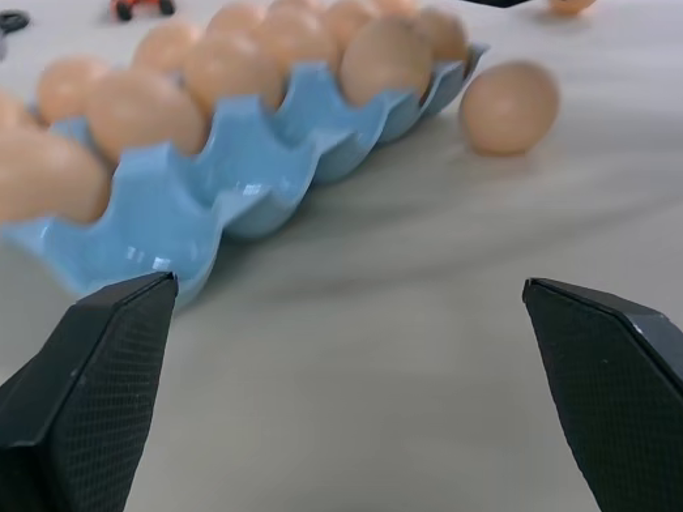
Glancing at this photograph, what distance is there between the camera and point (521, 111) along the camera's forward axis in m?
0.236

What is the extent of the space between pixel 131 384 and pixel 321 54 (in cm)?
22.3

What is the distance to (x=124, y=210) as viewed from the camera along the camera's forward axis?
0.173 metres

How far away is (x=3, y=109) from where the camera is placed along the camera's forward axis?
0.627ft

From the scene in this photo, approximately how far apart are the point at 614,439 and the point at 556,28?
0.432m

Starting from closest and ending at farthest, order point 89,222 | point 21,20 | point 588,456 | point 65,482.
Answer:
point 65,482 < point 588,456 < point 89,222 < point 21,20

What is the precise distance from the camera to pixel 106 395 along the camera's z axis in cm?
6.7

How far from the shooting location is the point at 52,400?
0.189ft

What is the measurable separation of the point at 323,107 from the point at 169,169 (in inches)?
3.62

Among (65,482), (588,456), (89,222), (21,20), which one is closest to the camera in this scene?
(65,482)

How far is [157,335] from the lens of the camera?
0.090m

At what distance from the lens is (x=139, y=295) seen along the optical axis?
8.2 cm

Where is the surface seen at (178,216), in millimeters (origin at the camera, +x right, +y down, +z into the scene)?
(-57, -14, 176)

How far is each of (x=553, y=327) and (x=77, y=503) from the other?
8.0cm

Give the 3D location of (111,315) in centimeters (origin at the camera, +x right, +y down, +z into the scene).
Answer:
(-3.3, 0.9, 7.2)

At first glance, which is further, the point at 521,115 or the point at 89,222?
the point at 521,115

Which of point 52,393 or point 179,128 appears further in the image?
point 179,128

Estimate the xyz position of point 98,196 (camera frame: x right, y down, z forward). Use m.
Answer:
(-0.086, -0.021, 0.176)

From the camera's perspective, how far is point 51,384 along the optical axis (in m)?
0.059

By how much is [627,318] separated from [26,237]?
6.27 inches

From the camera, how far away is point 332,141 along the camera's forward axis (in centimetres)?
19.6

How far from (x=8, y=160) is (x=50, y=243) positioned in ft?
0.109
